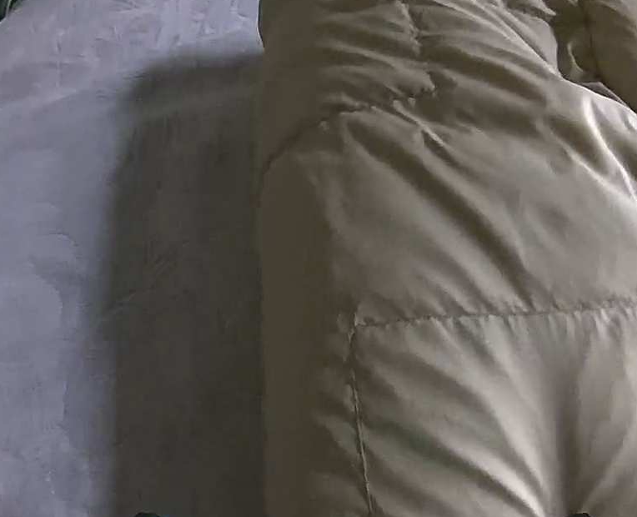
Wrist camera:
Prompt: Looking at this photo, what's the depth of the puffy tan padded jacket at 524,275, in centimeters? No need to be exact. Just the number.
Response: 11

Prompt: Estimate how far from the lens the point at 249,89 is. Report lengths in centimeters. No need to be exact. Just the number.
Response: 30

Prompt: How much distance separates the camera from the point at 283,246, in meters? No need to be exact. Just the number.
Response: 0.13

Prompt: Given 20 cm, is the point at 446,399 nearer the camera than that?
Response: Yes.

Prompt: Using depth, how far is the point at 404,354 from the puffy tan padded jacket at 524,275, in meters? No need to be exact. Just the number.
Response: 0.03

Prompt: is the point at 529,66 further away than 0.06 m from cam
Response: Yes.

